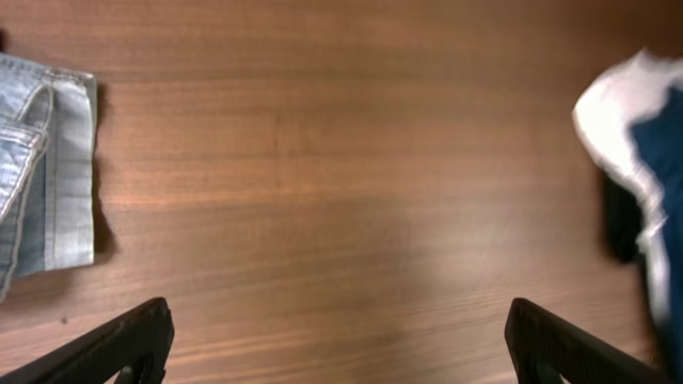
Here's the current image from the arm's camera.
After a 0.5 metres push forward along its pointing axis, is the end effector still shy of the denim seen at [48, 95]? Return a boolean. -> false
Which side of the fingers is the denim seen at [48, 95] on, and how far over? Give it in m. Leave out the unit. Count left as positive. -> +0.258
